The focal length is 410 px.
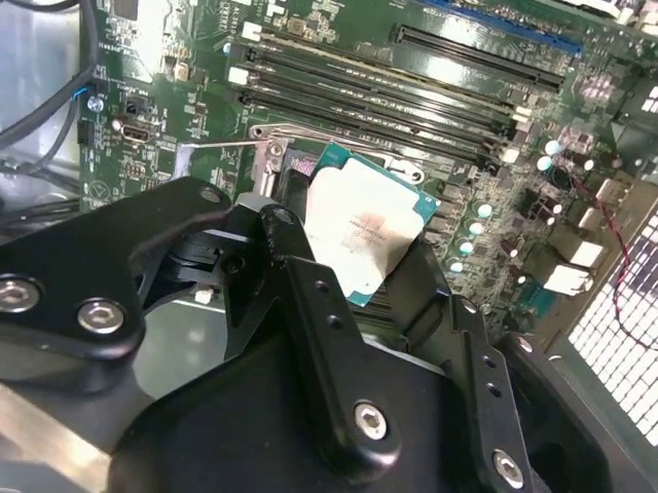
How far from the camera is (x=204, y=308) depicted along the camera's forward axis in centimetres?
27.3

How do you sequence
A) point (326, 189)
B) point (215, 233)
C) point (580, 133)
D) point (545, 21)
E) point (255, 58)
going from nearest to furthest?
point (215, 233) < point (326, 189) < point (545, 21) < point (255, 58) < point (580, 133)

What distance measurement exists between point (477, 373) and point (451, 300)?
0.034m

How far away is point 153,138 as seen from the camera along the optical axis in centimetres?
22.9

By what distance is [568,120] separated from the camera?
22.6 centimetres

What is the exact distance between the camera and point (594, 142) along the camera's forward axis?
0.232m

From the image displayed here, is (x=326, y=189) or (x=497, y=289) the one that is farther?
(x=497, y=289)

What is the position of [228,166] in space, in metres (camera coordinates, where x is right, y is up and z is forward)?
(-0.057, 0.045, 0.237)

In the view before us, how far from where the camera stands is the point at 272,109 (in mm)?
221

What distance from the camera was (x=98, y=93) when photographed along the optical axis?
217 mm

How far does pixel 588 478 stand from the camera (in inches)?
3.29

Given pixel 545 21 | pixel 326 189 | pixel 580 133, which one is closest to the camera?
pixel 326 189

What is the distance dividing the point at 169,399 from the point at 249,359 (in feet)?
0.049

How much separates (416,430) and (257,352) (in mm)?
32

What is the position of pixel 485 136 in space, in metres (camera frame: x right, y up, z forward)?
(0.089, 0.061, 0.226)

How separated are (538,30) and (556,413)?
17.9 cm

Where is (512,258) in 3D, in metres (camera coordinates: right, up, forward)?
(0.122, -0.009, 0.267)

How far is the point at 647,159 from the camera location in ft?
0.703

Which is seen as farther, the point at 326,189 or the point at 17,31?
the point at 17,31

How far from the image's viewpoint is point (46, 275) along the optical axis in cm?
6.3

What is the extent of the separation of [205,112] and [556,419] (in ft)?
0.685

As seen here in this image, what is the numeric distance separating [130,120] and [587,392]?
0.958 ft

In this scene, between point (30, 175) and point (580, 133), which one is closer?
point (580, 133)
